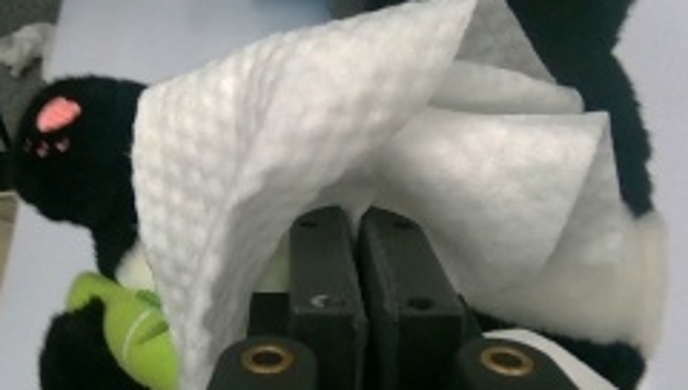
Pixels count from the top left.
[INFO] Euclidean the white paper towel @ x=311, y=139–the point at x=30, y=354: 173mm
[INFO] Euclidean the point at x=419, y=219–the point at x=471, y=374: 53mm
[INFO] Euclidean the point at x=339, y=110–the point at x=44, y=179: 95mm
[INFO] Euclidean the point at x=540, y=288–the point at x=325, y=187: 53mm
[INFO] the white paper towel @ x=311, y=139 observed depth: 96mm
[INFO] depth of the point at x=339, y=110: 96mm
